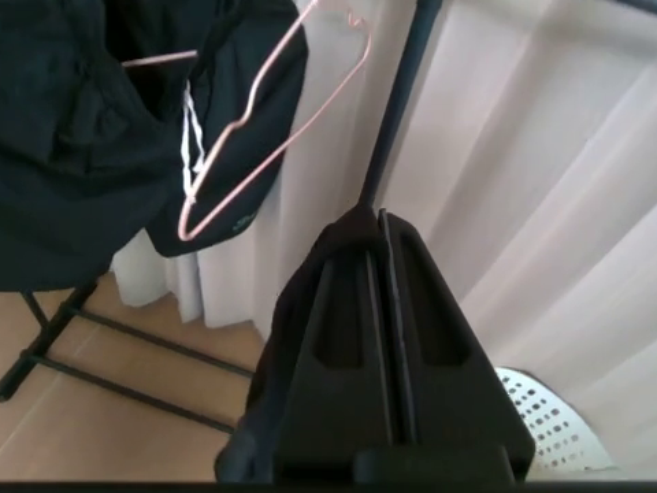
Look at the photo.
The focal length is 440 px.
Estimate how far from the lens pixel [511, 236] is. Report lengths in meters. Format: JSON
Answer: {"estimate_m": 0.757}
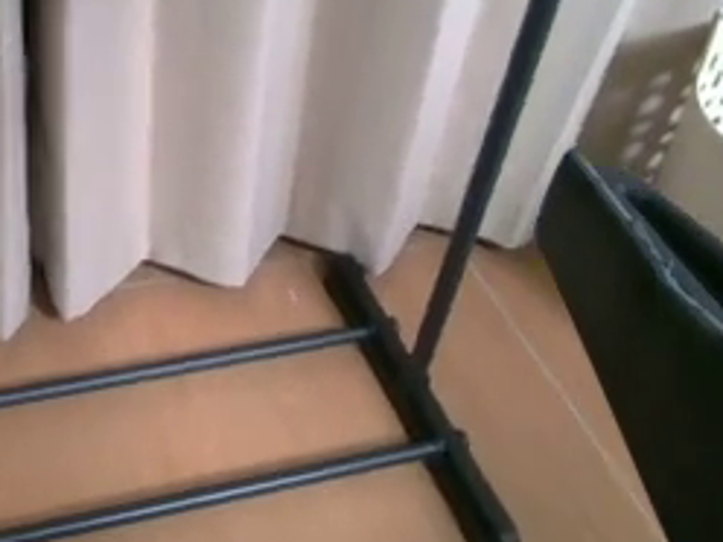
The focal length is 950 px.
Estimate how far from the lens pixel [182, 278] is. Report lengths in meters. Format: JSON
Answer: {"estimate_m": 1.169}
